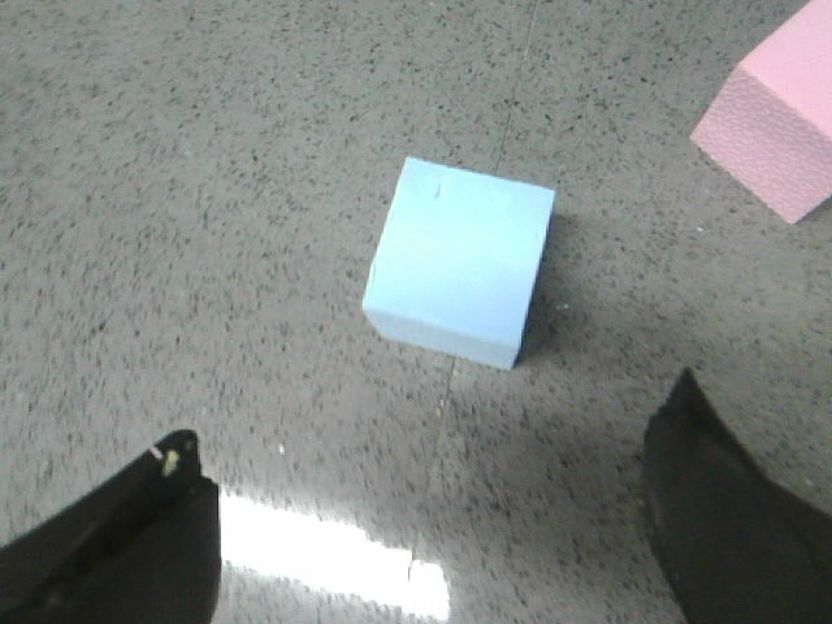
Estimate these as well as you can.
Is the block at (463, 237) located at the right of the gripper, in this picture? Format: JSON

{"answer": true}

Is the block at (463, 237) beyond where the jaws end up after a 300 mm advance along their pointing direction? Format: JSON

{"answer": false}

